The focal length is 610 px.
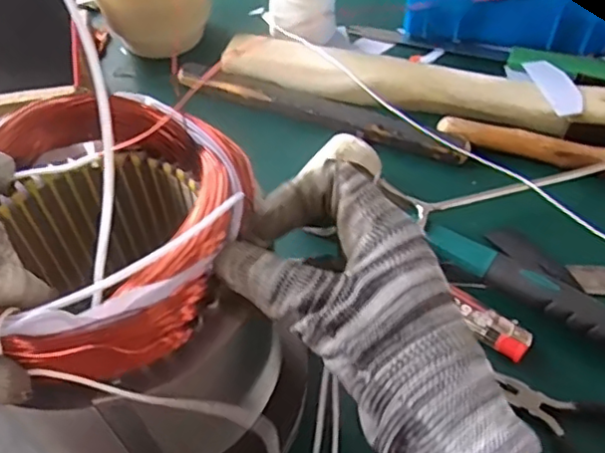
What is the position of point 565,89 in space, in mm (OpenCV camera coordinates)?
(214, -112, 505)

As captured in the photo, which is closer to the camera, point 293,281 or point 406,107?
point 293,281

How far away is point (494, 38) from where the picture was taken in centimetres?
58.0

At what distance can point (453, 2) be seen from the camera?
564 mm

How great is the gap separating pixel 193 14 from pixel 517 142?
0.312 meters

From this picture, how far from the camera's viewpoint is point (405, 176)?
1.628ft

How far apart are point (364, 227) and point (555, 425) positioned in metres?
0.195

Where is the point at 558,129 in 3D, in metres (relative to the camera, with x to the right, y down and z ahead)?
(0.202, -0.076, 0.488)

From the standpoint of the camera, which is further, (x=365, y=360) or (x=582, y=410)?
(x=582, y=410)

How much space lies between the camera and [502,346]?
1.258 ft

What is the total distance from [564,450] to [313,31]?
41.5 centimetres

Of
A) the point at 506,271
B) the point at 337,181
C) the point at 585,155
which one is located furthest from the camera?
the point at 585,155

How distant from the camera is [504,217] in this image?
47.0 cm

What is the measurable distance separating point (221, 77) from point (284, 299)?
362 millimetres

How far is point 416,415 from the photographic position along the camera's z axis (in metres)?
0.209

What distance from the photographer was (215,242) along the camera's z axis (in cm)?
23.7

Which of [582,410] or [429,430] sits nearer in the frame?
[429,430]

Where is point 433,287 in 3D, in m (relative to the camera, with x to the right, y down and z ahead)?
(0.049, 0.023, 0.230)

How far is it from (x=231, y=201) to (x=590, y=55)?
461 millimetres

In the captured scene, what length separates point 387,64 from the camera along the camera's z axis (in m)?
0.527

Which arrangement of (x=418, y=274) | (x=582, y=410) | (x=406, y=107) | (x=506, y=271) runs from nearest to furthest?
(x=418, y=274) < (x=582, y=410) < (x=506, y=271) < (x=406, y=107)

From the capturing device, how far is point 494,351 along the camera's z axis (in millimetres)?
384

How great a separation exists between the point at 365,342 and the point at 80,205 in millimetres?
179
